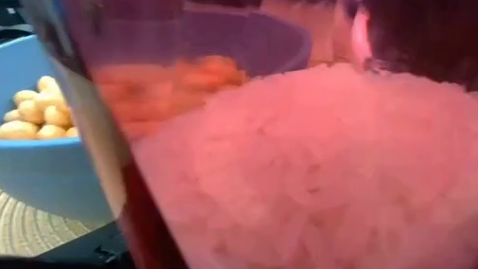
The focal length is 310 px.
When listing objects in order starting from the image's right edge, does the yellow cereal ball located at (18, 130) come after or before the gripper? -> After.
With respect to the yellow cereal ball, does a rightward slide of the gripper in the camera image move it toward it or away from it? -> Away from it.
Would the bowl located at (39, 169) get closer to the centre if the camera's view shifted left? -> Yes.
Suppose the arm on whichever side of the frame is closer handles the bowl located at (39, 169). Is that the left-side arm? -> Yes.
